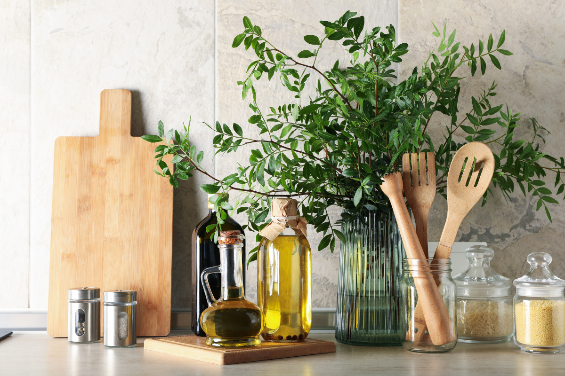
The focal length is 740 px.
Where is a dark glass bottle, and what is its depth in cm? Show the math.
Pixel: (208, 261)
Edge pixels: (196, 334), (218, 194)
Span in pixels = √((218 − 196)² + (334 − 194)²) = 142 px
True span ≈ 21.7 cm
Distance from the camera = focal length × true span / span in pixels = 740 × 21.7 / 142 = 113.1 cm
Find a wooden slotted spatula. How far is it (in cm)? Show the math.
Pixel: (458, 204)
Edge pixels: (415, 341), (479, 142)
Span in pixels = √((479 − 415)² + (341 − 142)²) = 209 px
True span ≈ 29.9 cm
Distance from the camera = focal length × true span / span in pixels = 740 × 29.9 / 209 = 105.9 cm
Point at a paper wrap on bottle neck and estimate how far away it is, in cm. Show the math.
Pixel: (283, 218)
Edge pixels: (263, 236), (297, 205)
Span in pixels = √((297 − 263)² + (236 − 205)²) = 46 px
True span ≈ 6.5 cm
Distance from the camera = focal length × true span / span in pixels = 740 × 6.5 / 46 = 104.6 cm
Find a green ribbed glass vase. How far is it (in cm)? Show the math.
Pixel: (370, 281)
Edge pixels: (368, 345), (373, 211)
Span in pixels = √((373 − 368)² + (345 − 211)²) = 134 px
True span ≈ 19.5 cm
Distance from the camera = focal length × true span / span in pixels = 740 × 19.5 / 134 = 107.7 cm
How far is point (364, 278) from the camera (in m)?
1.079
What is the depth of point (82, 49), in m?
1.250
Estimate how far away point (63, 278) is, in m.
1.179
